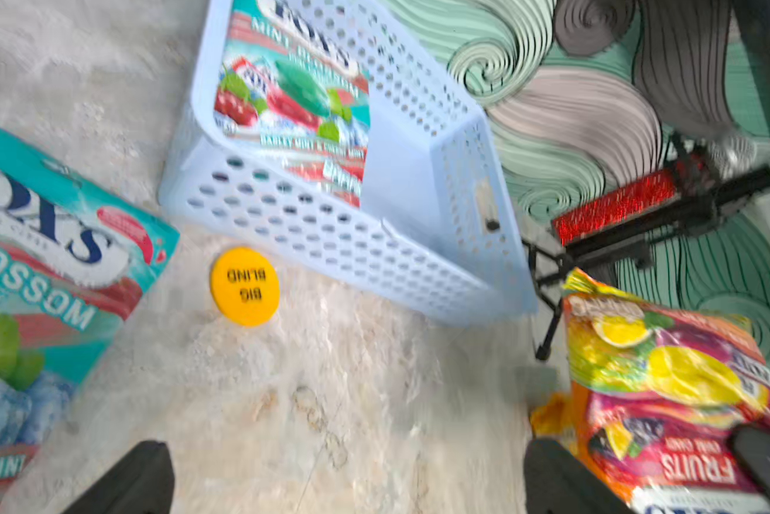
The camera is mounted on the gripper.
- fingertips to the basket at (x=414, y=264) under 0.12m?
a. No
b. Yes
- a
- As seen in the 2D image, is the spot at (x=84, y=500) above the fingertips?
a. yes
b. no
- b
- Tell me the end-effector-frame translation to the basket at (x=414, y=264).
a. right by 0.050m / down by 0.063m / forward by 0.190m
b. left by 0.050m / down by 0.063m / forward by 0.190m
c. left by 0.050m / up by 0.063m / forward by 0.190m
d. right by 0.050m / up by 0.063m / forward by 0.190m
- a
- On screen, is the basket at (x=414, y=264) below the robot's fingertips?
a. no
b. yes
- a
